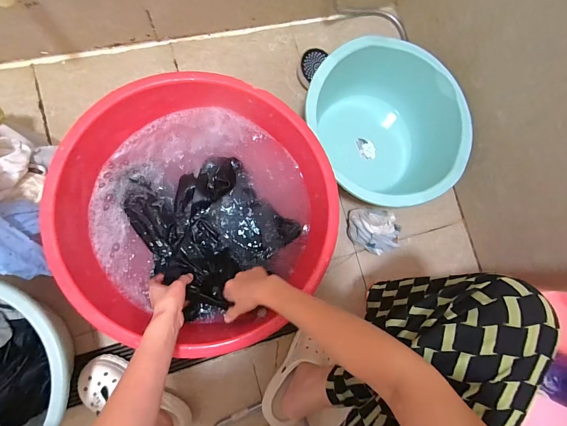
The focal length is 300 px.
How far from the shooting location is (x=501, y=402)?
0.35 meters

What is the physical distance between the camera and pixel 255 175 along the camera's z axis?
2.194 feet

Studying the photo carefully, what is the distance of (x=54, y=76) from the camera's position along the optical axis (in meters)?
0.73

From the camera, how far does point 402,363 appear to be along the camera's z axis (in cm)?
34.4

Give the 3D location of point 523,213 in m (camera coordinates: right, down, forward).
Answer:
(0.516, 0.001, 0.655)

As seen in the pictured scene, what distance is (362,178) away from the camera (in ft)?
2.67

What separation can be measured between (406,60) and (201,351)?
75.2 centimetres

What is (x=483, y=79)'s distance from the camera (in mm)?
661

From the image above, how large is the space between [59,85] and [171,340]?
674mm

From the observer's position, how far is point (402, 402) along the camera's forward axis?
322 millimetres

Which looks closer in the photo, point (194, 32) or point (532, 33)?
point (532, 33)

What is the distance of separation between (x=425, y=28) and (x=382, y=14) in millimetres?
160

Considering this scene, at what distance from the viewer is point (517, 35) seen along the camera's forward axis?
57.5 centimetres

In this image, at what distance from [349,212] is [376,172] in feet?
0.45

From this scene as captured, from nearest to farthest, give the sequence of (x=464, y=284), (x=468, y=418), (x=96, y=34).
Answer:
(x=468, y=418) < (x=464, y=284) < (x=96, y=34)

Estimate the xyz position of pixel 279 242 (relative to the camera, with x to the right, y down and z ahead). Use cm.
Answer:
(-0.9, 6.5, 65.9)

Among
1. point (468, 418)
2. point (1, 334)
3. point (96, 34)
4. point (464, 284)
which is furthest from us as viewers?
point (96, 34)

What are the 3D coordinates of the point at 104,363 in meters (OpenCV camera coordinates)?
(-0.376, 0.316, 0.642)

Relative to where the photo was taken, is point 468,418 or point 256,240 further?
point 256,240

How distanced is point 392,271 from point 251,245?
0.39 m

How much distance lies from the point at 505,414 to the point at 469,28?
0.71 metres

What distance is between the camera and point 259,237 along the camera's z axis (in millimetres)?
655

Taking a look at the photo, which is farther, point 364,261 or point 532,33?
point 364,261
